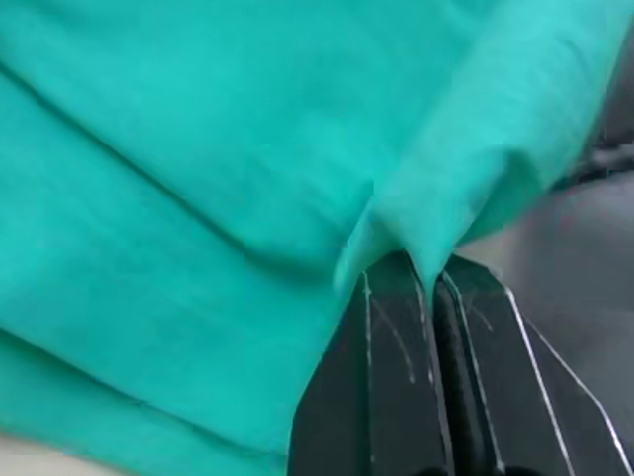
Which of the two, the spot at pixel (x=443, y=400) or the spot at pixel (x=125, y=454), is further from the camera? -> The spot at pixel (x=125, y=454).
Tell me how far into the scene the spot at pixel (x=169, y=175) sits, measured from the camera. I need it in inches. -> 5.3 inches, roughly.
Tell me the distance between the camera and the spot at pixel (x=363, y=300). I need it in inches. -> Maybe 2.8 inches.
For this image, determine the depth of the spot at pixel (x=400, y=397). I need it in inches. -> 2.4 inches, roughly.
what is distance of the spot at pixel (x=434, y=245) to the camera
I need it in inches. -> It's roughly 3.1 inches from the lens.
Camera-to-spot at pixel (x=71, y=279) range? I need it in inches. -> About 5.3 inches.
